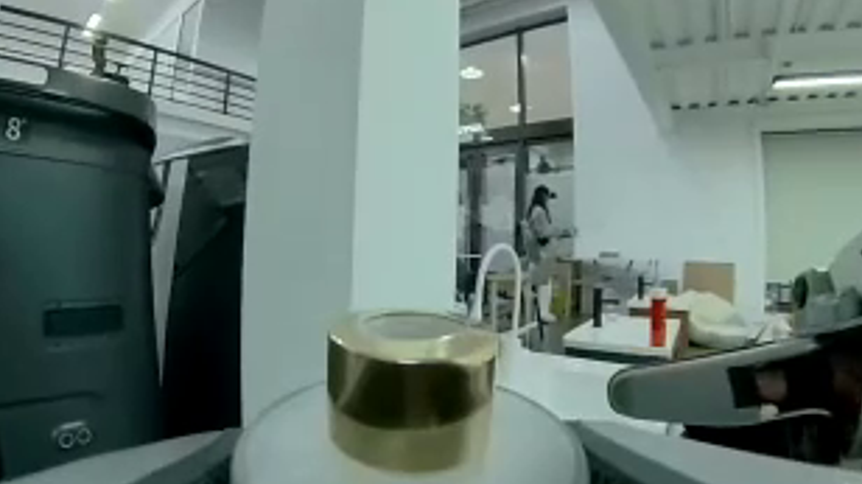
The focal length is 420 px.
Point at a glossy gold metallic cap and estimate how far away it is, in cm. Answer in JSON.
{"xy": [410, 381], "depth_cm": 7.8}
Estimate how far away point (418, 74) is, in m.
0.534
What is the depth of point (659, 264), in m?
5.047
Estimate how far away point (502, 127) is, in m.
6.352
